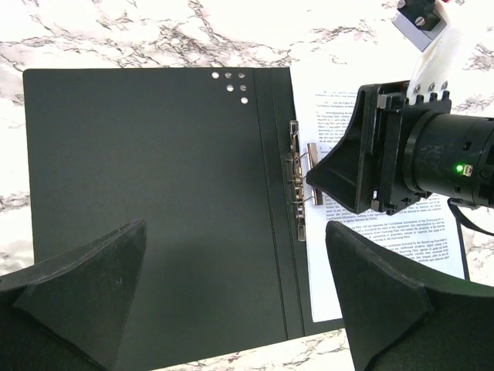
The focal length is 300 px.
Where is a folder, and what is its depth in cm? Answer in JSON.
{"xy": [191, 151], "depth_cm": 32.4}
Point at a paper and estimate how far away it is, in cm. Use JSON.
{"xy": [421, 233], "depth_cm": 37.3}
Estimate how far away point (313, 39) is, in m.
0.372
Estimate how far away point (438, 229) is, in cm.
38.1
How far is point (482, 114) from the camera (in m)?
0.419
